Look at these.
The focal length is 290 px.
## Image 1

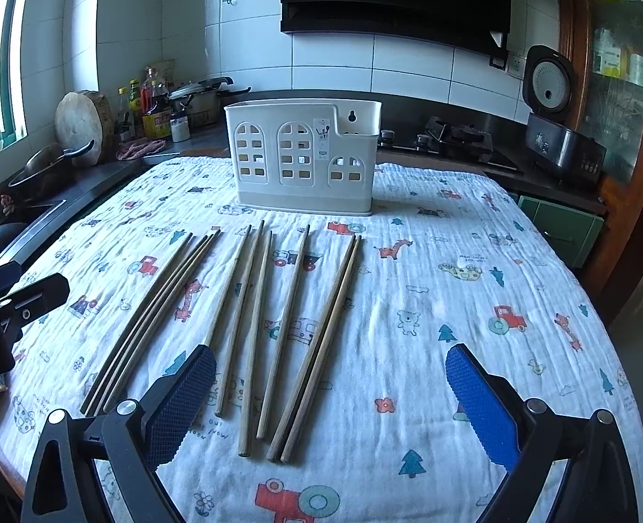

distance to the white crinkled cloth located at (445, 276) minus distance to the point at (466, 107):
-71.4cm
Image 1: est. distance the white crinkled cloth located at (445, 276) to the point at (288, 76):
113.4cm
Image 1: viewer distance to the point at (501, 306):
23.7cm
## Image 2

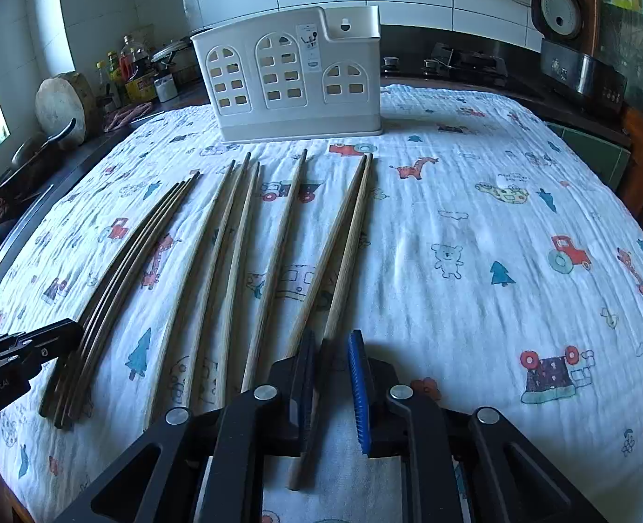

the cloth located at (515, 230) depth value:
16.7cm
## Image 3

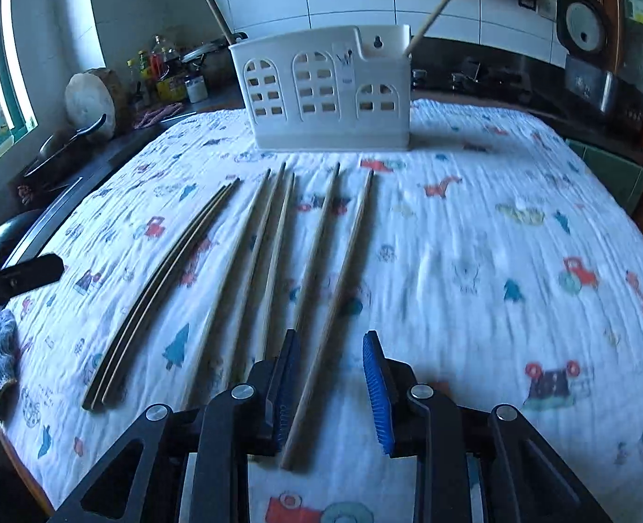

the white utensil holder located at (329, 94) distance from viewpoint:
26.5cm
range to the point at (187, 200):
28.0cm
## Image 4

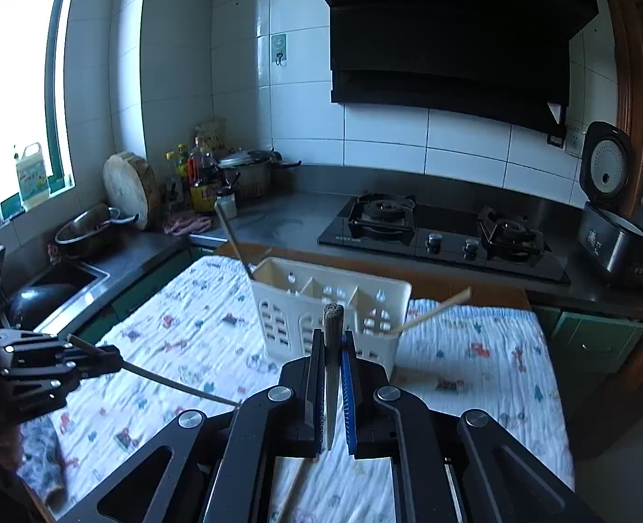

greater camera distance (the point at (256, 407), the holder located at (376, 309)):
The holder located at (376, 309)
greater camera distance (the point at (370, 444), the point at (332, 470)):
The point at (332, 470)
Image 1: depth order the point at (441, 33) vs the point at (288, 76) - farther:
The point at (288, 76)
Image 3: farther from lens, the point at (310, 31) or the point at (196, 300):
The point at (310, 31)
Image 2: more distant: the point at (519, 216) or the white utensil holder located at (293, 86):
The white utensil holder located at (293, 86)
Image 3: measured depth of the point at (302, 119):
29.4cm
